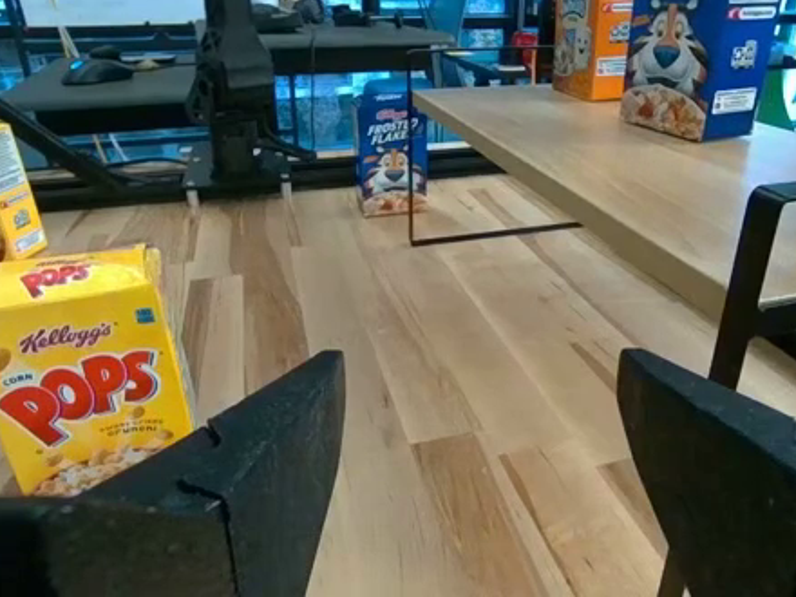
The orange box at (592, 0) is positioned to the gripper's right.
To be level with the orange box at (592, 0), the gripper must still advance 38.3 cm.
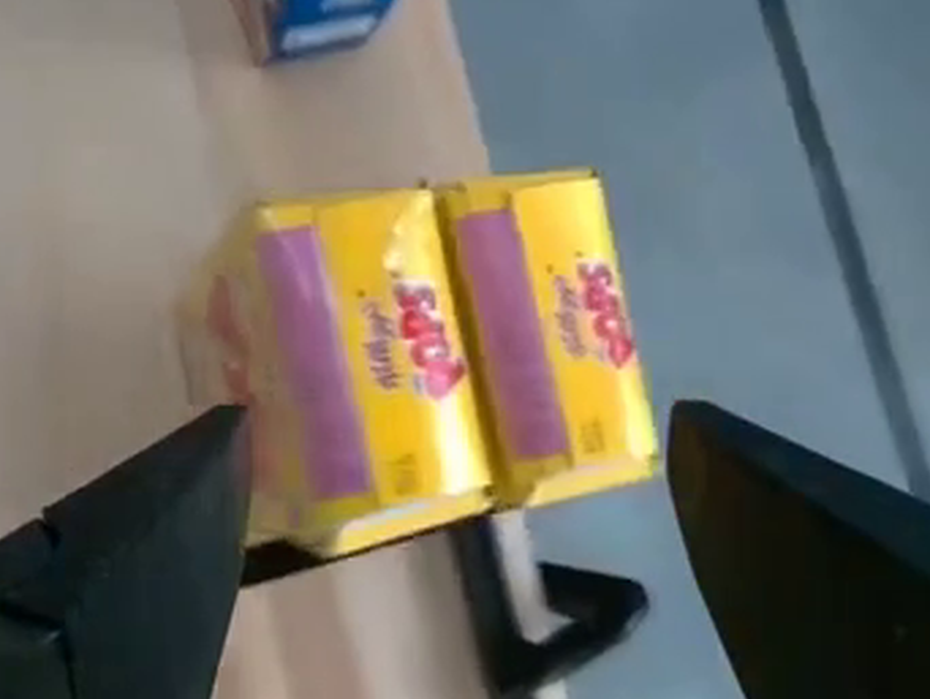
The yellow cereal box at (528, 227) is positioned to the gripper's right.
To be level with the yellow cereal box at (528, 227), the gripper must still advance 9.3 cm.
